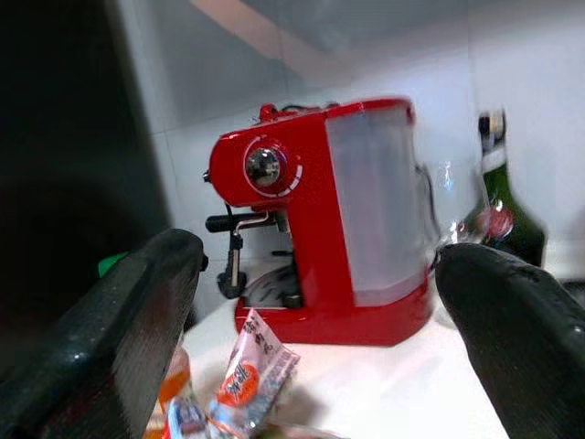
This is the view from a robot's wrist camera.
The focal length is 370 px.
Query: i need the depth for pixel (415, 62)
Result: Around 0.522 metres
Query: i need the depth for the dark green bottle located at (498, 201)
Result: Around 0.429 metres
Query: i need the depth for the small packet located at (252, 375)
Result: Around 0.237 metres
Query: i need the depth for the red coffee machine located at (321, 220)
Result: Around 0.396 metres
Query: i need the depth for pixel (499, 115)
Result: Around 0.424 metres
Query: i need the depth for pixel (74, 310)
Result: Around 0.061 metres
